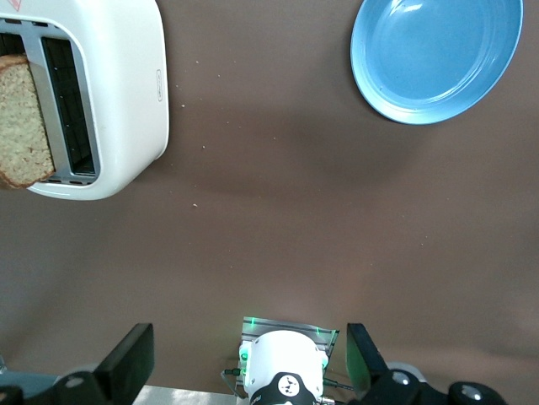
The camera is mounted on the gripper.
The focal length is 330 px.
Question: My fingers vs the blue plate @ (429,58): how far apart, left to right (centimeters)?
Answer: right 21.3 cm

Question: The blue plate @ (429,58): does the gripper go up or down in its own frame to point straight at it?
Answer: up

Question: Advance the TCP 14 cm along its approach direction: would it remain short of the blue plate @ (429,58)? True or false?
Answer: true

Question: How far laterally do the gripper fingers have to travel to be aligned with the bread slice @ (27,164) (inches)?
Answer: left 8.6 in

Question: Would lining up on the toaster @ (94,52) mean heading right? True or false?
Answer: false

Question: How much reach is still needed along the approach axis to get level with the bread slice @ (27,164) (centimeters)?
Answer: 14.4 cm

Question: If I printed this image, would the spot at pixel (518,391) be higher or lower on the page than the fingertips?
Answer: lower

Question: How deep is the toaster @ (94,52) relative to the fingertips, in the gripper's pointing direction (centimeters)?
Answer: 13.4 cm

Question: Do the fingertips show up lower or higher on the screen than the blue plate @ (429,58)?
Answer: lower

